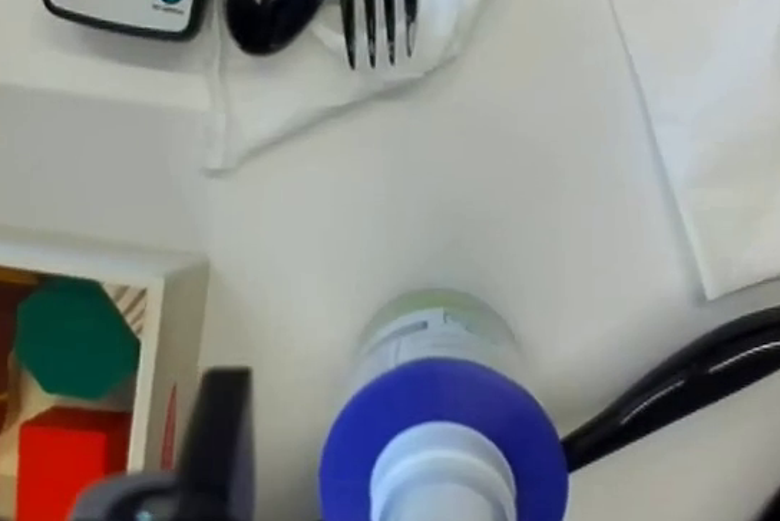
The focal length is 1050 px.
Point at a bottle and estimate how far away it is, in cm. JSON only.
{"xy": [446, 481], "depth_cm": 18.4}
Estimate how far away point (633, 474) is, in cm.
35.2
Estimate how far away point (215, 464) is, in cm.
12.7
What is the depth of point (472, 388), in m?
0.214
